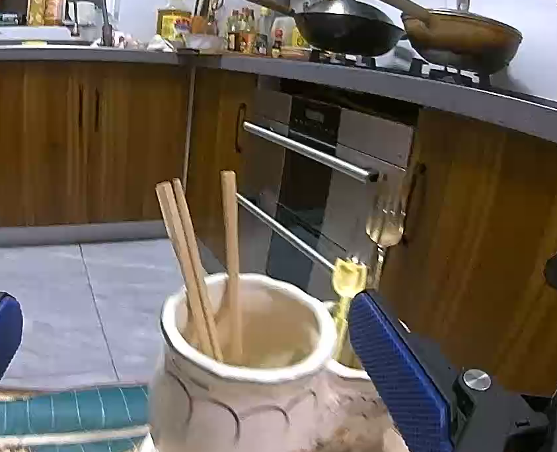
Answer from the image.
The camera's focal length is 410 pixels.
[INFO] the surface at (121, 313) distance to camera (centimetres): 120
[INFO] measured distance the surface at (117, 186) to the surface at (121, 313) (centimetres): 55
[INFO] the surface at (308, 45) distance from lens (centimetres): 159
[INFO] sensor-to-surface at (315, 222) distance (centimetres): 95
